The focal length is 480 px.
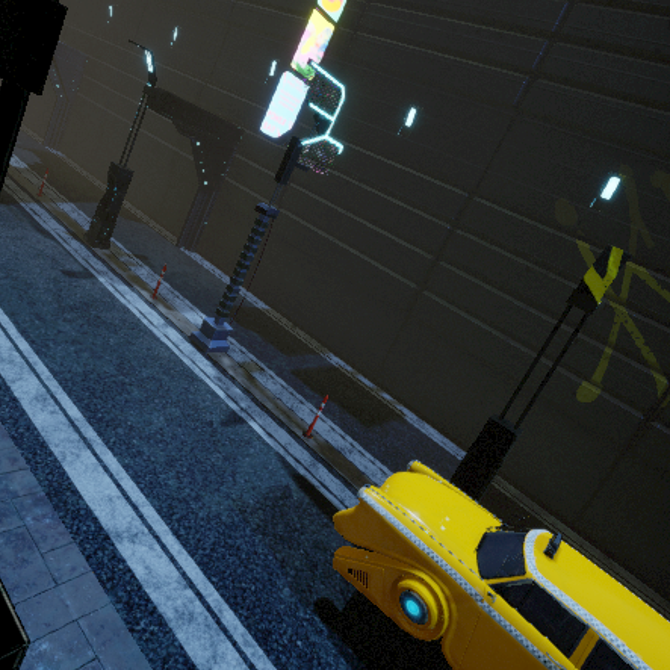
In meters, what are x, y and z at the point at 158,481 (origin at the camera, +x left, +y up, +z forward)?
(2.48, -2.02, 6.87)

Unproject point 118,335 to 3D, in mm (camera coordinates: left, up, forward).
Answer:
(4517, 29, 9985)

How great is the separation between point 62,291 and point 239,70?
11.5 metres

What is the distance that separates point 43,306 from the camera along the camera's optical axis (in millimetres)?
9602

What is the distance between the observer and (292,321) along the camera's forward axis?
52.9 ft

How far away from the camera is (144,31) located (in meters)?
20.5

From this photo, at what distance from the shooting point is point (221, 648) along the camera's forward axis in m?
5.25

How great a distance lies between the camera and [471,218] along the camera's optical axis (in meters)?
12.7

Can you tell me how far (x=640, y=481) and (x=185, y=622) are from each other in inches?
395

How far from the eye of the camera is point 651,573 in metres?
11.0

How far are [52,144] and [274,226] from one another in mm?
15552

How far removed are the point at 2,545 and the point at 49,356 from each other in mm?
3941

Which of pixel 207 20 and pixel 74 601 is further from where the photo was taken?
pixel 207 20

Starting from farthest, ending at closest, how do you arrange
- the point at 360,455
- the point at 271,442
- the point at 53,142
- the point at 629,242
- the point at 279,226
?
the point at 53,142 > the point at 279,226 > the point at 629,242 > the point at 360,455 > the point at 271,442

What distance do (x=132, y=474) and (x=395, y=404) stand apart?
8190mm

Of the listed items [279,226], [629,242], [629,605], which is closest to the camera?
[629,605]

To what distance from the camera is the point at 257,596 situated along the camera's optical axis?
601 cm

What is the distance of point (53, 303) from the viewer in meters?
9.91

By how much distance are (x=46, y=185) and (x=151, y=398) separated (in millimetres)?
13384

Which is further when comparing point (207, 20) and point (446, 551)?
point (207, 20)

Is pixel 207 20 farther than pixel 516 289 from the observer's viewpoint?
Yes

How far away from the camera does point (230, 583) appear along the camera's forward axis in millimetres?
5993

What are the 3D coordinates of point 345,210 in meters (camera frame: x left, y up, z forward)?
(-0.31, 3.90, 14.81)
